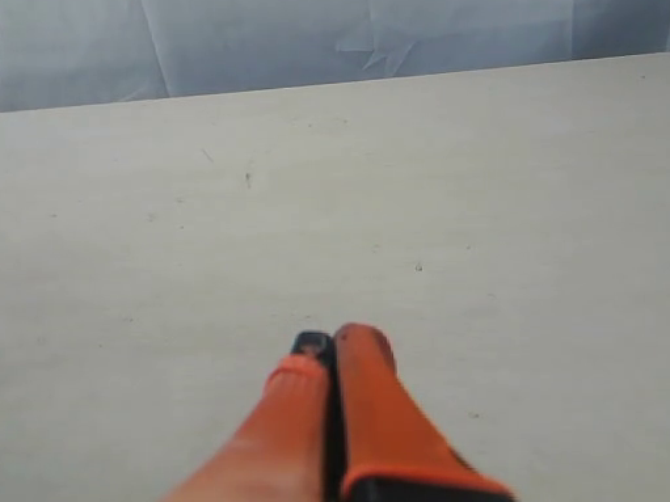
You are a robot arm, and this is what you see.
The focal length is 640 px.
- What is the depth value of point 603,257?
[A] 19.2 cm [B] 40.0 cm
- B
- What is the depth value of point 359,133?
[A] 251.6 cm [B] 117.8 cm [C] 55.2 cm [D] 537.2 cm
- C
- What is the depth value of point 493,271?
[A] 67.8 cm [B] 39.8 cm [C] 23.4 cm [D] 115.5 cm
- B
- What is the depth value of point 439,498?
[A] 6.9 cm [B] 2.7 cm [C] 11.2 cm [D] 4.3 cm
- A
